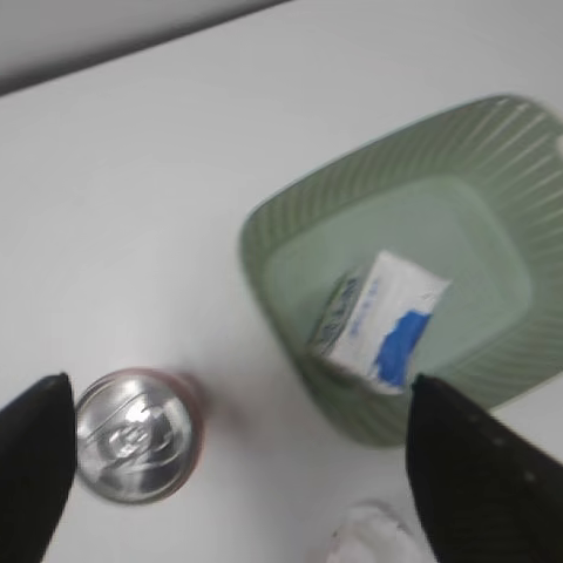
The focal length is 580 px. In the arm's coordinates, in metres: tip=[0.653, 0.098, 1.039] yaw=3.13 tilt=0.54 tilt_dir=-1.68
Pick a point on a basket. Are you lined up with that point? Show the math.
Basket: at (323, 223)
Going straight down, the gripper lands at: (206, 377)
Offset right in the image ≈ 0.086 m
Offset up in the image ≈ 0.114 m
Image right, in the arm's axes = (cos(yaw), sin(yaw)) = (cos(3.13), sin(3.13)) = (-1.000, 0.012)
Image up, in the arm's axes = (-sin(yaw), cos(yaw)) = (-0.012, -1.000)
Move = offset right × image right + offset up × image up = 0.086 × (-1.000, 0.012) + 0.114 × (-0.012, -1.000) = (-0.087, -0.113) m
Goal = tip + move = (0.653, 0.098) + (-0.087, -0.113) = (0.566, -0.015) m
Distance to move = √((-0.087)² + (-0.113)²) = 0.143 m
Lined up (within 0.02 m)? 0.143 ≥ 0.02, so no
